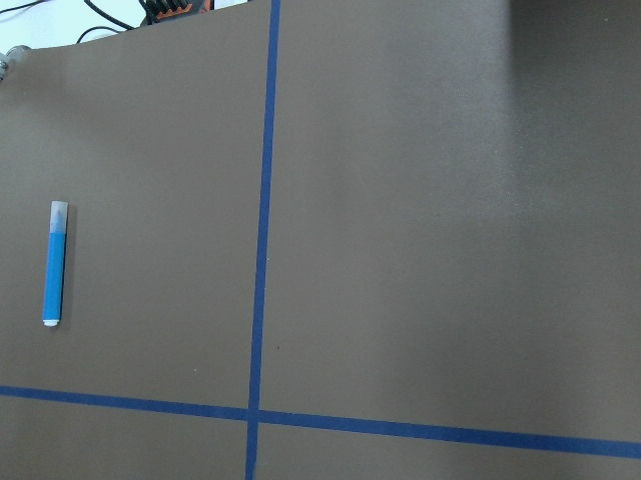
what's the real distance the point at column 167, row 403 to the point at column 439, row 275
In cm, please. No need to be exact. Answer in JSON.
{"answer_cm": 27}
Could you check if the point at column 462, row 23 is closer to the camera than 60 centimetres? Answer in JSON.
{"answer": true}
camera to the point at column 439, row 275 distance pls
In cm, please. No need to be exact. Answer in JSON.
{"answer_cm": 36}
